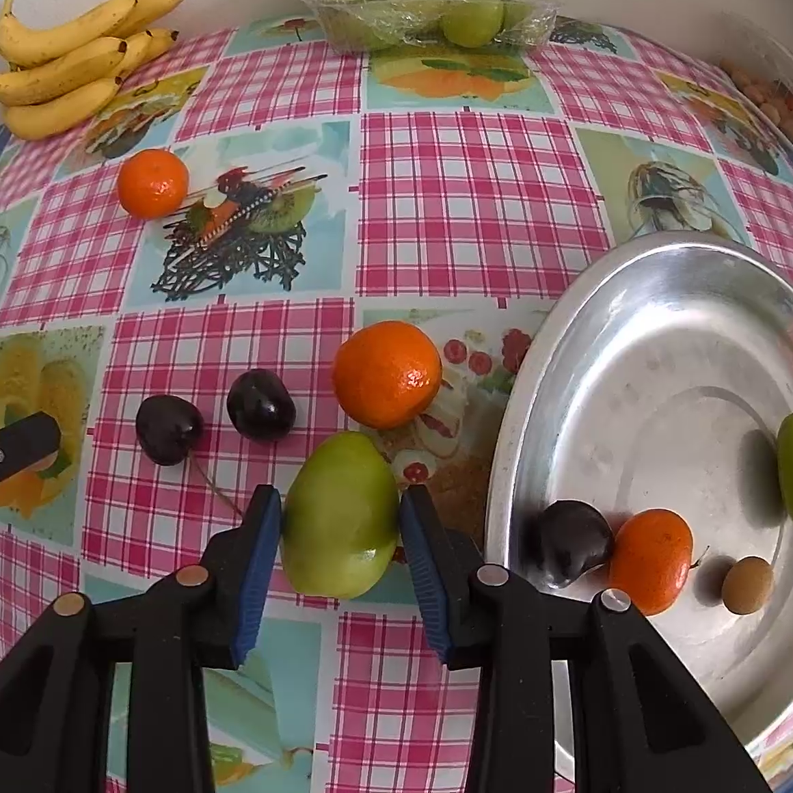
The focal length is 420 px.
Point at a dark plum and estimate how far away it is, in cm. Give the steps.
Pixel: (260, 405)
Opposite edges: (241, 374), (277, 440)
Apparent size = √((277 − 241)² + (440 − 374)²) = 75 px
Physical size ≈ 2.7 cm
Depth = focal length × physical size / apparent size = 420 × 2.7 / 75 = 15.1 cm
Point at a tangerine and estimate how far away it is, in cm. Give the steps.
Pixel: (385, 371)
Opposite edges: (342, 407), (430, 341)
Apparent size = √((430 − 342)² + (407 − 341)²) = 110 px
Physical size ≈ 3.5 cm
Depth = focal length × physical size / apparent size = 420 × 3.5 / 110 = 13.4 cm
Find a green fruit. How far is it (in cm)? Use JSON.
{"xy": [340, 526], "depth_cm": 11.2}
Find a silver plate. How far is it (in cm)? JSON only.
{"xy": [659, 381], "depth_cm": 13.8}
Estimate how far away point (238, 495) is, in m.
0.16
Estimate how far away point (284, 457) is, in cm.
16.0
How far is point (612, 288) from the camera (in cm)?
12.6
